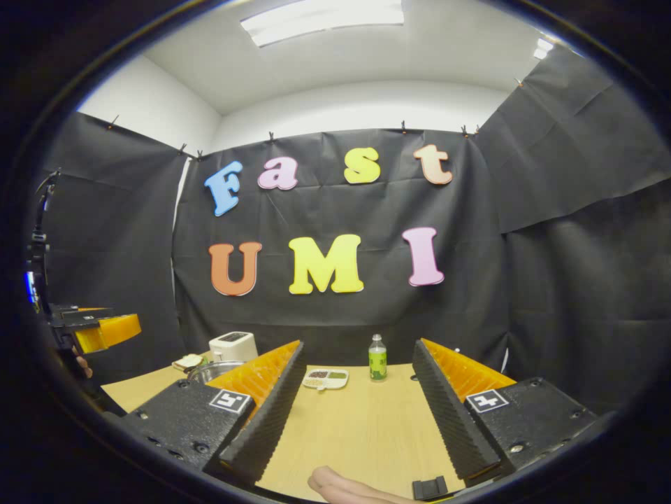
Distance of the surface at (458, 308) from the lens?
Answer:
Roughly 92.4 centimetres.
Estimate the distance between the camera and the light wooden desk at (363, 427).
Answer:
40.0 centimetres or so.
what depth is the surface at (514, 232) at
Answer:
81.1 centimetres from the camera.
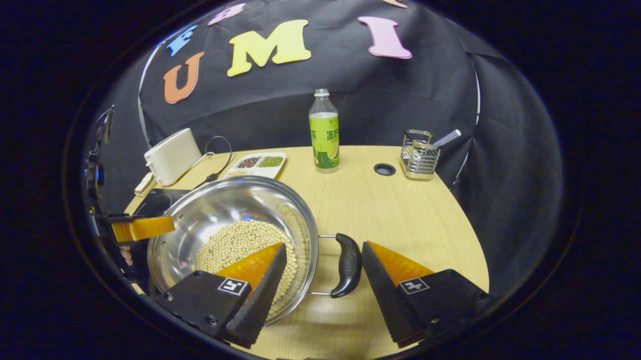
Distance of the counter at (400, 209) from the lens?
Answer:
Roughly 26.1 centimetres.
Estimate the distance between the camera and the surface at (336, 172).
Answer:
38.4 centimetres or so.
what depth is the surface at (304, 197) at
Answer:
31.6 centimetres from the camera.
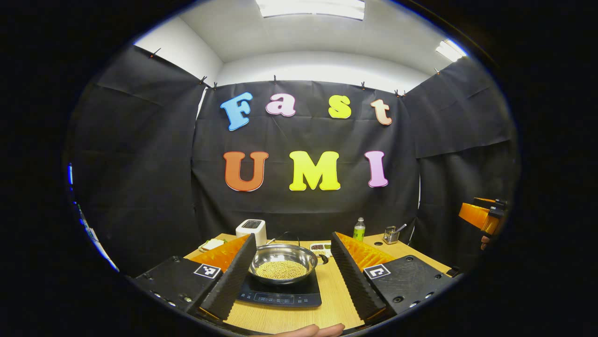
Distance of the steel pot at (283, 262) from the lens?
Answer:
Roughly 47.3 centimetres.
Estimate the distance between the camera and the surface at (292, 212).
Answer:
93.2 centimetres or so.
what depth is the surface at (288, 231) at
Answer:
91.3 centimetres from the camera.
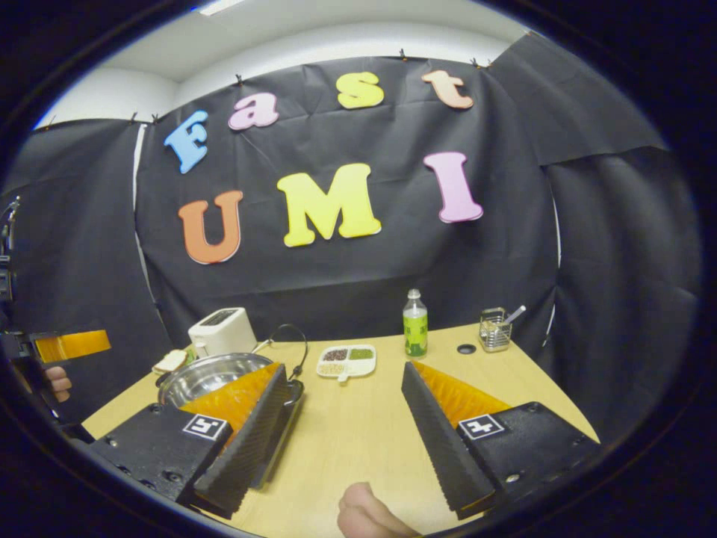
Distance of the bottle at (415, 324) from the lens?
Answer:
Roughly 58.0 centimetres.
Estimate the distance between the camera and the toaster at (222, 332).
Answer:
56.5 centimetres or so.
what depth is the divided dish at (347, 360) at
Answer:
61.9 centimetres from the camera.
